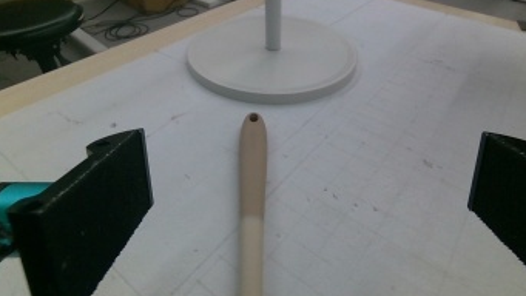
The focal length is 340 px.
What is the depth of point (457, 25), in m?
0.526
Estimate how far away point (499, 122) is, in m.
0.332
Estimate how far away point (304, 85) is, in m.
0.351
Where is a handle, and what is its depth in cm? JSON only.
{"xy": [253, 202], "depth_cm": 22.5}
